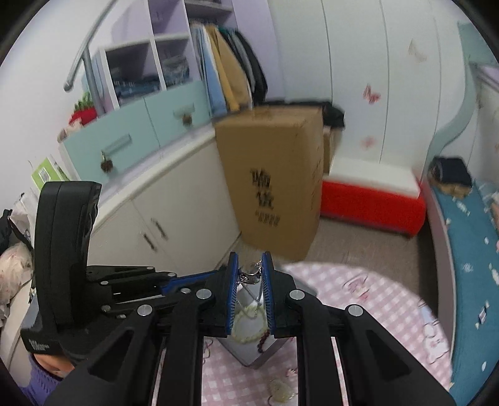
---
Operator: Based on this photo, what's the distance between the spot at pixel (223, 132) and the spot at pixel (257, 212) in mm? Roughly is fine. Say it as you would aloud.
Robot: four hundred seventy-four millimetres
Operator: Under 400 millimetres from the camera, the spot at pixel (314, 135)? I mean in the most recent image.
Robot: no
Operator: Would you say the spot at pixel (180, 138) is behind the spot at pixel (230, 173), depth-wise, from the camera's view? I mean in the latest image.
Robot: no
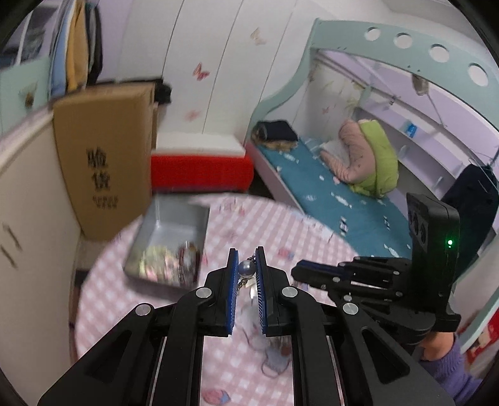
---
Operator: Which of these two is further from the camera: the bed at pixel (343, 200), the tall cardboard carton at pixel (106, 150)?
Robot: the bed
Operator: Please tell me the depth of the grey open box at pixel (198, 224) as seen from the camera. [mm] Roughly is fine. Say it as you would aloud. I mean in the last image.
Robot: three hundred thirty-three millimetres
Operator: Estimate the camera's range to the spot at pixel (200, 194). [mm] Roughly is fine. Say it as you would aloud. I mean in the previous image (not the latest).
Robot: eight hundred ninety-eight millimetres
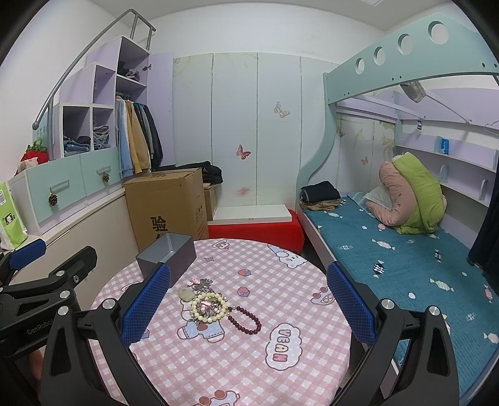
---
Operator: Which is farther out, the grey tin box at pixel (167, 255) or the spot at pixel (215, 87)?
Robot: the spot at pixel (215, 87)
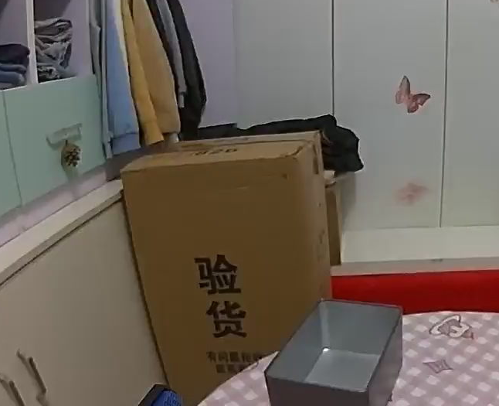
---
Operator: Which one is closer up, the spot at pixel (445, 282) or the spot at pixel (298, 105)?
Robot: the spot at pixel (445, 282)
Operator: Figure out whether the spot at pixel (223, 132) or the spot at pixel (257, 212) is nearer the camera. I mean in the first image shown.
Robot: the spot at pixel (223, 132)
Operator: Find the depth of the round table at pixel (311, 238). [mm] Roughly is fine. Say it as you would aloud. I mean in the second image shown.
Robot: four hundred thirteen millimetres
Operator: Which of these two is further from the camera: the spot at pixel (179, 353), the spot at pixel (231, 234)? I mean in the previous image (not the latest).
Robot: the spot at pixel (231, 234)
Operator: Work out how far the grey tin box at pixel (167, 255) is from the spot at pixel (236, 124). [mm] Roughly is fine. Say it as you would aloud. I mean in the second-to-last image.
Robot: one thousand four hundred twenty-six millimetres
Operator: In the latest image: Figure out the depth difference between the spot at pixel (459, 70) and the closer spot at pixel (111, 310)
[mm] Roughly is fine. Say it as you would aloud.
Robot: four hundred forty-eight millimetres
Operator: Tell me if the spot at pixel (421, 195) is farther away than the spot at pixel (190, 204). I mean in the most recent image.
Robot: yes
